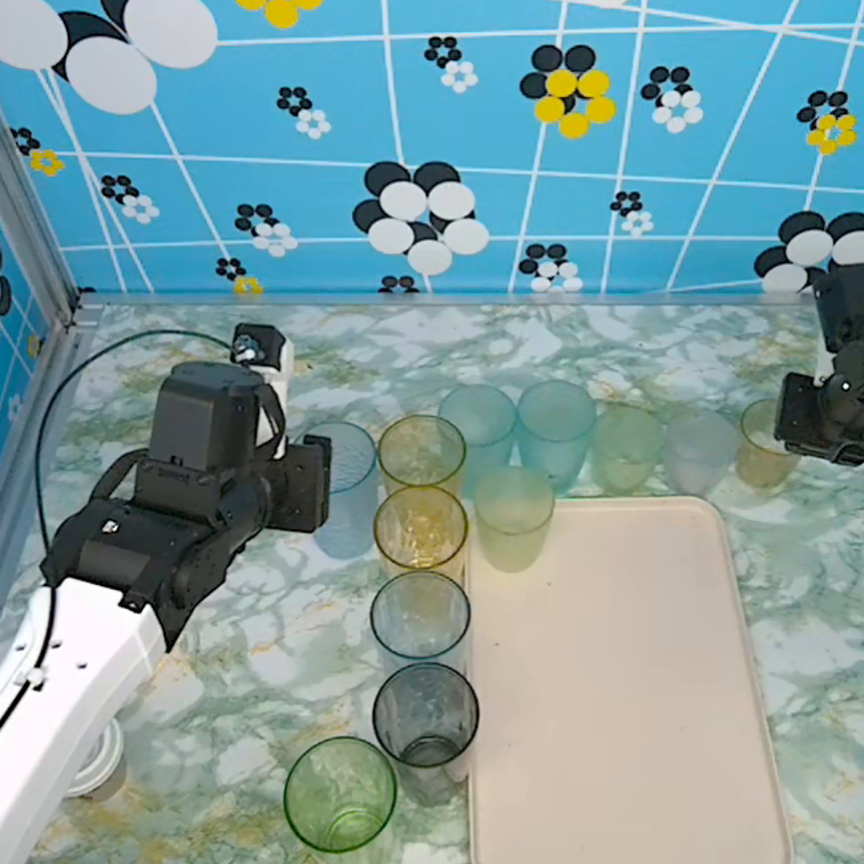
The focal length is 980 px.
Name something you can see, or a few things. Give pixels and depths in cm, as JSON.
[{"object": "beige plastic tray", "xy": [630, 743], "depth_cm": 87.4}, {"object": "amber cup back", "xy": [437, 452], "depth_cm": 97.4}, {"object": "grey-blue clear cup", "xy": [430, 614], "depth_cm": 85.2}]
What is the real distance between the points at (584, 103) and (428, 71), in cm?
17.3
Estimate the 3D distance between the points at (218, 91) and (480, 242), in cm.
35.6
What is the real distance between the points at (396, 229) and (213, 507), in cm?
66.9
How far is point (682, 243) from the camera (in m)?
1.21
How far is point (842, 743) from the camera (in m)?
0.88
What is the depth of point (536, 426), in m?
0.97
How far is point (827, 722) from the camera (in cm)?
89.2
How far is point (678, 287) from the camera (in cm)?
125.9
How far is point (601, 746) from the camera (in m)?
0.87
